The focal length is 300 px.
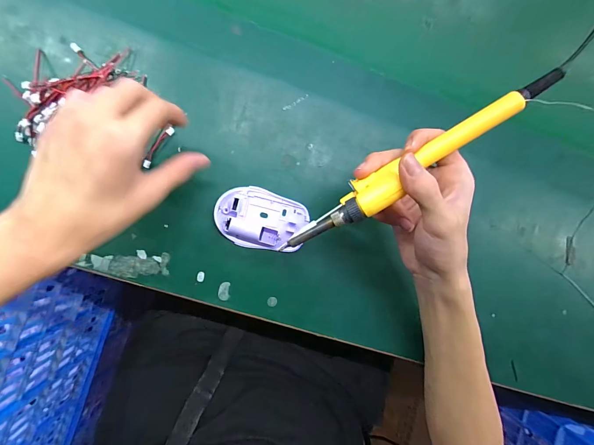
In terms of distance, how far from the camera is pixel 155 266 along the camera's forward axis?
1.015 feet

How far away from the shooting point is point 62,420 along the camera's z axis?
0.558m

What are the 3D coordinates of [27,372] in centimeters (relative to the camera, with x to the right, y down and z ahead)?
(-37.0, 20.5, 41.0)

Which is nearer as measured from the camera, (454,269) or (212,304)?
(454,269)

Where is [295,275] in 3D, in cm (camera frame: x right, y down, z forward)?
(-0.1, 5.8, 32.8)

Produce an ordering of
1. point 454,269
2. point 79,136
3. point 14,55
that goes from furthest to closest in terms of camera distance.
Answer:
1. point 14,55
2. point 454,269
3. point 79,136

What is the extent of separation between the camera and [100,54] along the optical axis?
0.999ft

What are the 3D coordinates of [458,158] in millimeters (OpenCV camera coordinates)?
(130, -51, 241)

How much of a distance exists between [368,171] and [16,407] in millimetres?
553

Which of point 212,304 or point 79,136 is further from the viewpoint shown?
point 212,304

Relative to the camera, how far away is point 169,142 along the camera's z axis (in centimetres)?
31.2

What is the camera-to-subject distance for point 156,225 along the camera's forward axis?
30.9 cm

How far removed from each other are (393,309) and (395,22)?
0.333 meters

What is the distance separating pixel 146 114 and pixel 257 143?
0.424 ft

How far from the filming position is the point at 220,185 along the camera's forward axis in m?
0.320

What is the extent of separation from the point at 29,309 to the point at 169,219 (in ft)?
0.793

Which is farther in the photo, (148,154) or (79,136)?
(148,154)

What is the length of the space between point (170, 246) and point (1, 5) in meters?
0.284

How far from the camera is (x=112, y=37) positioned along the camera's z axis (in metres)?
0.305

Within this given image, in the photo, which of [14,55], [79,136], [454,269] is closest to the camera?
[79,136]

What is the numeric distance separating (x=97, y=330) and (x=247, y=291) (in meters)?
0.469

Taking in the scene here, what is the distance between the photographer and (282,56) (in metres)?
0.326

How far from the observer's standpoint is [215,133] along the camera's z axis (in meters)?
0.320
